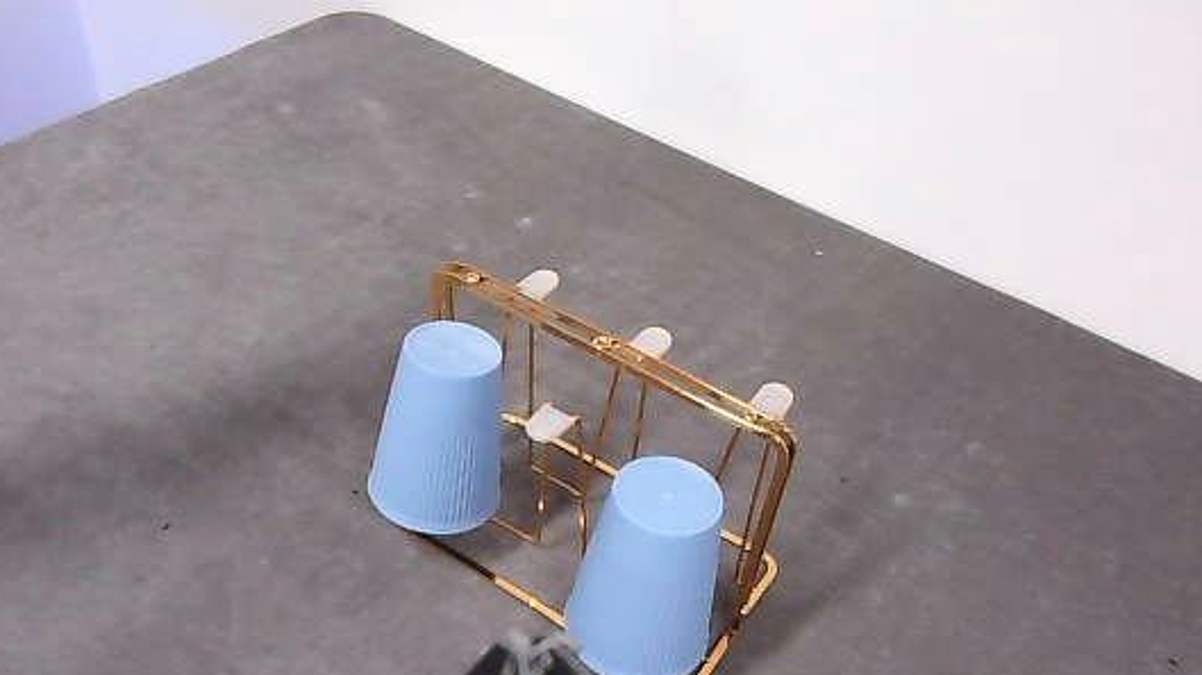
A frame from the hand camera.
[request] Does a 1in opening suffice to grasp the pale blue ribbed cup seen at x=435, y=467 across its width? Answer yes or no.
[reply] no
